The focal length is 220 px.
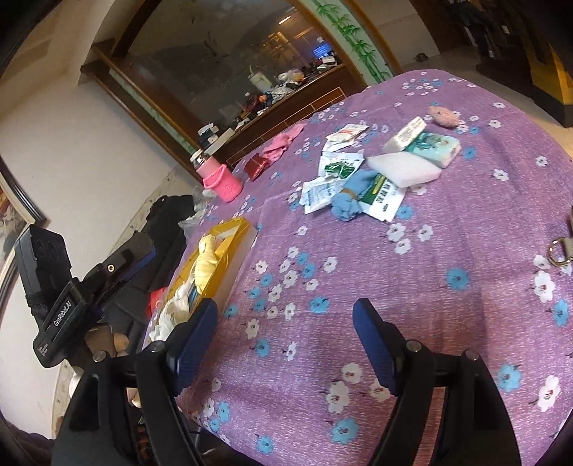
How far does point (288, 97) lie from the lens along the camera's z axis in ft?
3.44

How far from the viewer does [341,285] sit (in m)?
0.23

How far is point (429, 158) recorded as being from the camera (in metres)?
0.22

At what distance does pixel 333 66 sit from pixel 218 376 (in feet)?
4.50

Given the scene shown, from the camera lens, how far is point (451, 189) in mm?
194

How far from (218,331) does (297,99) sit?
4.058 feet

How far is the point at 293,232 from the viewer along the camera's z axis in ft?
1.13

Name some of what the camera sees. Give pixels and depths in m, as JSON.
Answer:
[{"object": "white foam block", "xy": [404, 169], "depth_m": 0.222}]

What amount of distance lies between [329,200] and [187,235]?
1.03 m

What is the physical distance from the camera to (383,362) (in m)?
0.07

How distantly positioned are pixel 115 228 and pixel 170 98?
1.10 metres

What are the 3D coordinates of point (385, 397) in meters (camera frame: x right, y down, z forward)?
(0.074, 0.116, 0.121)

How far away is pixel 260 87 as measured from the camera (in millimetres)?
1205

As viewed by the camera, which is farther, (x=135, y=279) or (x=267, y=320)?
(x=135, y=279)

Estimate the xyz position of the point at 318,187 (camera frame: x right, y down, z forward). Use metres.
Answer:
(0.050, -0.084, 0.331)

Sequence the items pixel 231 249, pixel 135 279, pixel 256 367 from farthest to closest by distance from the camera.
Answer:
pixel 135 279
pixel 231 249
pixel 256 367

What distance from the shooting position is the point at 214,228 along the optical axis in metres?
0.47

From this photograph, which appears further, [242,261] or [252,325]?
[242,261]
